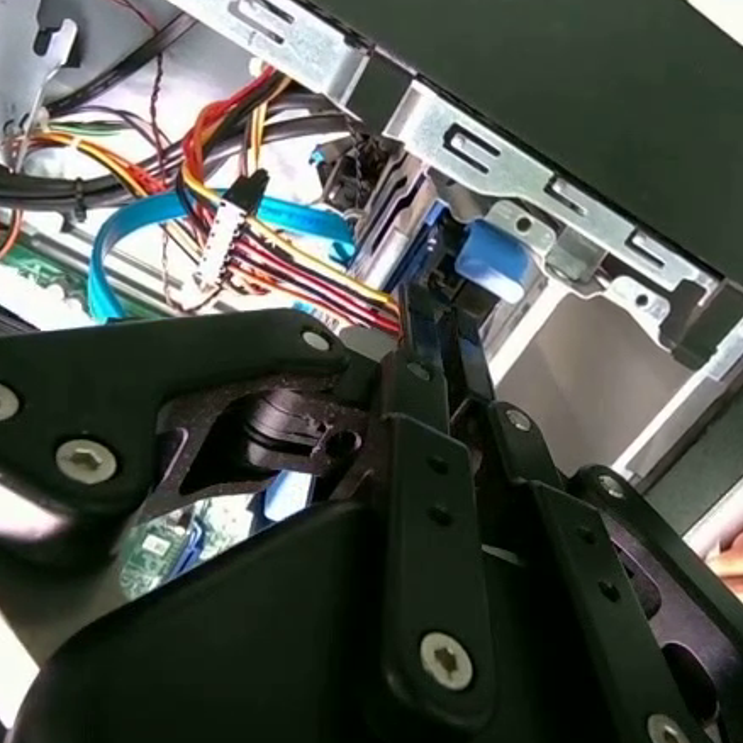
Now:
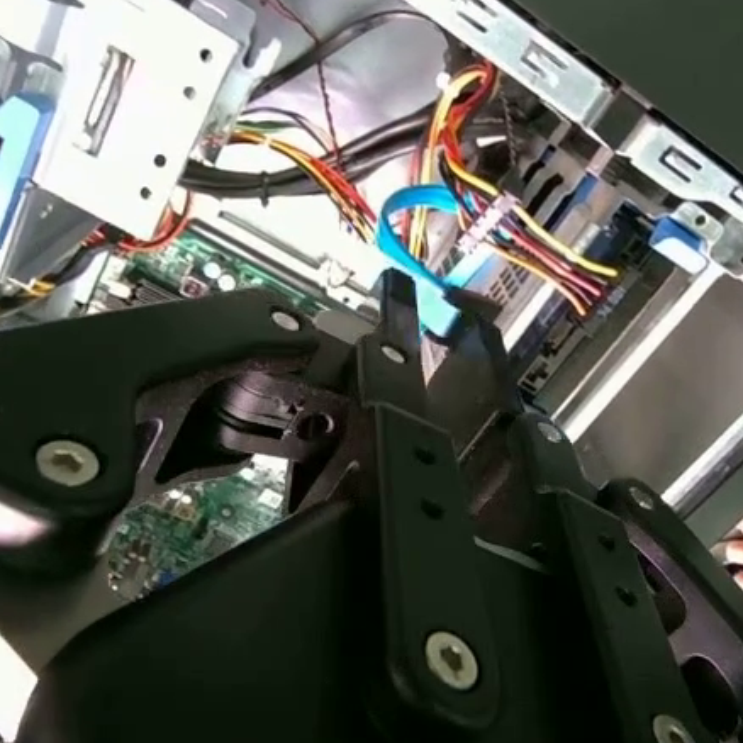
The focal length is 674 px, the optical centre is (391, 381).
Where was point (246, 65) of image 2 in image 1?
[37, 52]
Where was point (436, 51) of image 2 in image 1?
hidden
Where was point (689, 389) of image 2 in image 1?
[580, 429]
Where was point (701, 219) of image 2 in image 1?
[524, 223]
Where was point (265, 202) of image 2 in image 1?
[81, 215]
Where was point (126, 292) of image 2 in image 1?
out of view
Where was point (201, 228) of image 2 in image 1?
[45, 244]
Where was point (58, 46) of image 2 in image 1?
out of view
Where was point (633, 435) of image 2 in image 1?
hidden
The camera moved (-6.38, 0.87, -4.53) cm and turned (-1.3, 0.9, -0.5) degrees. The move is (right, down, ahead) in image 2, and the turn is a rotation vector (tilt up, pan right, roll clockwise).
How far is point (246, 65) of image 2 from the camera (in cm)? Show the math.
In image 1: (37, 52)
Lens distortion: small
Corrected for the turn = (37, 52) rotated by (1.3, -0.9, 0.5) degrees = (22, 27)
Disparity in x = 22 - 246 = -224 px
Pixels from centre = 22 - 391 = -369 px
Depth = (focal length · move right - pixels from centre · move ahead) / disparity = (674 · (-6.38) - (-369) · (-4.53)) / (-224) = (-4300.12 - 1671.57) / (-224) = -5971.69 / (-224) = 26.7 cm
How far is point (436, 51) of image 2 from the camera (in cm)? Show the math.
In image 1: hidden, so can't triangulate
Depth ≈ 31.1 cm
